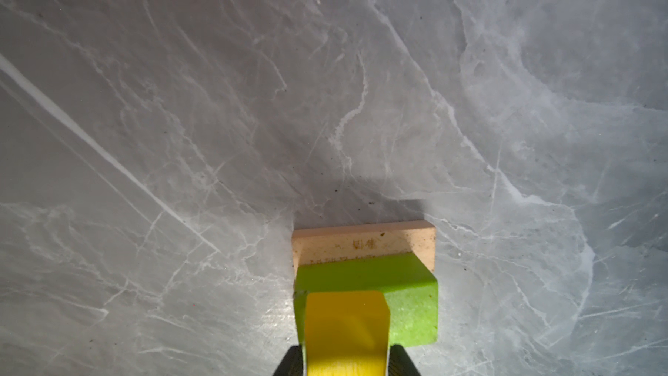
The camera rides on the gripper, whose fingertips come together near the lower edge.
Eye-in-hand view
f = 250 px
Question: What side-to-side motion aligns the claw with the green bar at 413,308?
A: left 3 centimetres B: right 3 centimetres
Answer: B: right 3 centimetres

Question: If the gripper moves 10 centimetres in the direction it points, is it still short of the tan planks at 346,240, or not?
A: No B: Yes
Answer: A: No

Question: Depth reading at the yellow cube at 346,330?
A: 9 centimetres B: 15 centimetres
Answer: A: 9 centimetres

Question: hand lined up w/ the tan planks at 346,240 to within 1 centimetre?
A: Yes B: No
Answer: B: No

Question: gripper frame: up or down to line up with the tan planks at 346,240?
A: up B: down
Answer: A: up

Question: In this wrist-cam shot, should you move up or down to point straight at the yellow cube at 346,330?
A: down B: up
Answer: B: up

